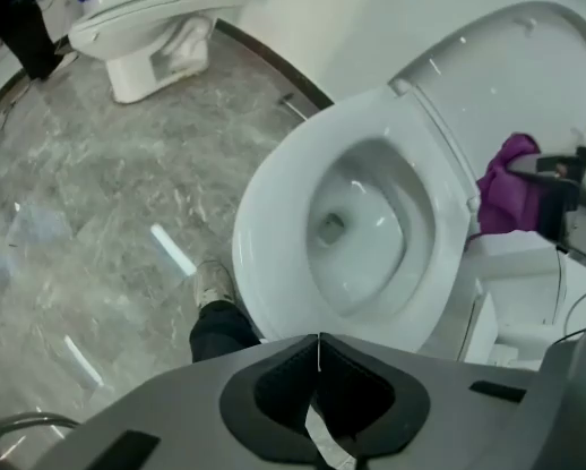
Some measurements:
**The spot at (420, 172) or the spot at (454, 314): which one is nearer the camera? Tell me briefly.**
The spot at (420, 172), it seems.

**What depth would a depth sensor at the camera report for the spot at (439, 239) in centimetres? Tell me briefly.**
26.4 cm.

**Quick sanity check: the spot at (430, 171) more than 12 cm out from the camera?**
Yes.

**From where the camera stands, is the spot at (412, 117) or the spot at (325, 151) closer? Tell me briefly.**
The spot at (325, 151) is nearer the lens.

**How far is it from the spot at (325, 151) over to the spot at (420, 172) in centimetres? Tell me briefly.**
Roughly 23.7 cm in a straight line.

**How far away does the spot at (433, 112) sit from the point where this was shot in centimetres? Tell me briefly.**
It's about 27.9 cm away.

